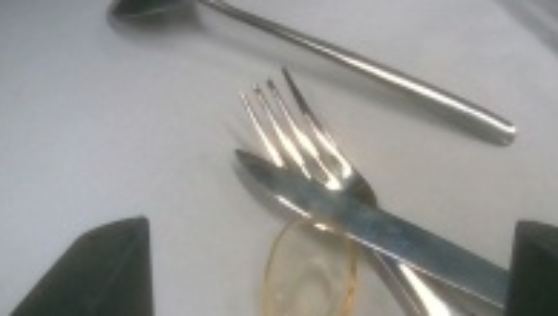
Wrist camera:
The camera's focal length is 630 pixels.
**Say which is nearer to the lens: the spot at column 458, row 10 or the spot at column 24, row 202.**
The spot at column 24, row 202.

**depth of the spot at column 274, row 44
Give it in millimeters.**
Roughly 261 millimetres.

**Which is at less depth: the spot at column 116, row 303 or the spot at column 271, row 216?**
The spot at column 116, row 303.

**Depth estimate for the spot at column 162, row 136, please. Give it in millimeters.**
Roughly 236 millimetres.

**The spot at column 70, row 231 — depth (millimeters)?**
Roughly 214 millimetres.

**Based on this photo, what's the distance between the spot at column 274, row 44 and the spot at column 162, row 136 (millimeters)?**
Roughly 62 millimetres.

**Straight-line distance, the spot at column 458, row 10 to the spot at column 116, row 303 (millimeters)?**
Roughly 219 millimetres.

**Report the point-to-point distance between the spot at column 271, row 216 and the spot at column 70, row 231. Give it in millimeters.**
Roughly 70 millimetres.

